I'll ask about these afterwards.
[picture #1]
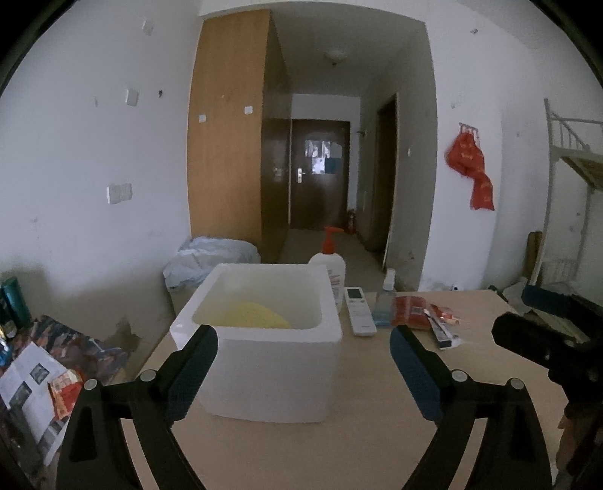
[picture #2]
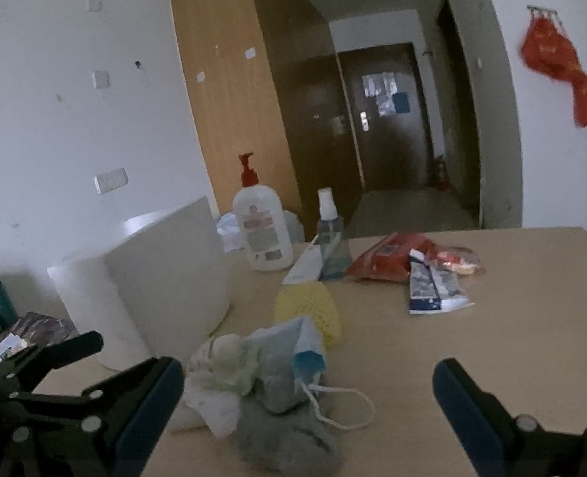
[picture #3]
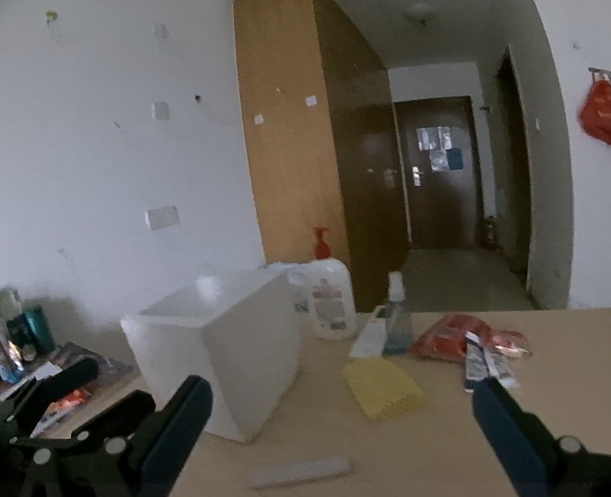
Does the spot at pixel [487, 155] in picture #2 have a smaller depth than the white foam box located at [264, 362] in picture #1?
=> nope
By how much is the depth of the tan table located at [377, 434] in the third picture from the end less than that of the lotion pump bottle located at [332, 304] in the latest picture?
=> 0.9ft
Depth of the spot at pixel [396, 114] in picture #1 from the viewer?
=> 6.3ft
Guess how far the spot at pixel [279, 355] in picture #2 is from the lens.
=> 0.7ft
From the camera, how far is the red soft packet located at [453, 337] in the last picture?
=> 1.3ft
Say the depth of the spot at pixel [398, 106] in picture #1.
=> 6.1ft
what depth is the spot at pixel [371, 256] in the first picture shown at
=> 10.0ft
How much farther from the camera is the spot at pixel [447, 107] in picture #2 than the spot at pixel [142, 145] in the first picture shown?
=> 6.0ft
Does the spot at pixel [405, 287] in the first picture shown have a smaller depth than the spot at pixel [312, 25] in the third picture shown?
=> nope
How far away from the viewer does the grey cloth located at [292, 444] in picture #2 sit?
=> 0.6ft
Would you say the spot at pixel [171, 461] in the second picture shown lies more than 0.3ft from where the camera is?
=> yep
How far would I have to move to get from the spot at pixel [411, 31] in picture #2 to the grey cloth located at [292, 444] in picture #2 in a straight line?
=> 14.2ft
